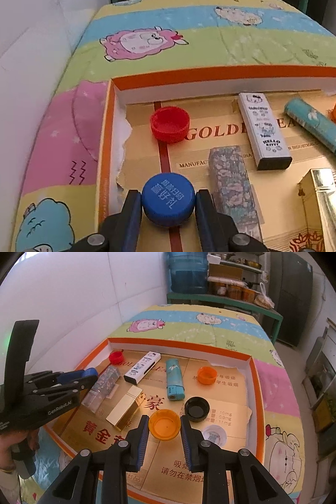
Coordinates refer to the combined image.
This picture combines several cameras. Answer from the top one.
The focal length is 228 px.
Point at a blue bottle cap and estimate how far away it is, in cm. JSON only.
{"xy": [168, 198], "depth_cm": 11.7}
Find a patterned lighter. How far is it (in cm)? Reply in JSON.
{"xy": [232, 180], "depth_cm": 12.4}
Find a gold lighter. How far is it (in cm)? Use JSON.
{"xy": [322, 212], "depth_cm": 10.7}
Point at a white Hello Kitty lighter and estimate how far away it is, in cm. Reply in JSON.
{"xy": [262, 130], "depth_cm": 15.8}
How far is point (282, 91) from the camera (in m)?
0.21
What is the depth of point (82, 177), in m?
0.16
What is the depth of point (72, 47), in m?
0.32
